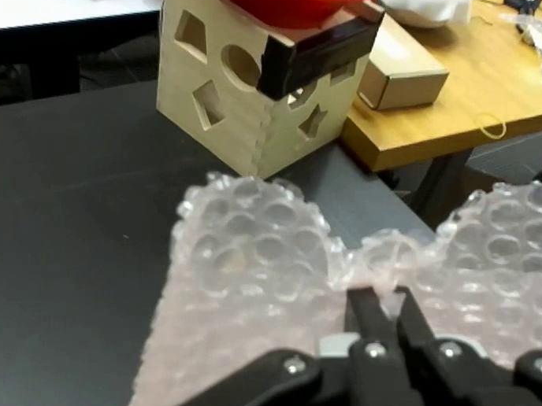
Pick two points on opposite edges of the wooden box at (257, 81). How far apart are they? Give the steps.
True size ≈ 19.1 cm
Edges: (160, 65), (353, 97)
Size in pixels = √((353 − 160)² + (97 − 65)²) = 196 px
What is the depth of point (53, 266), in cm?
42.8
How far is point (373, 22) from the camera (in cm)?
51.5
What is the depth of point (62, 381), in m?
0.370
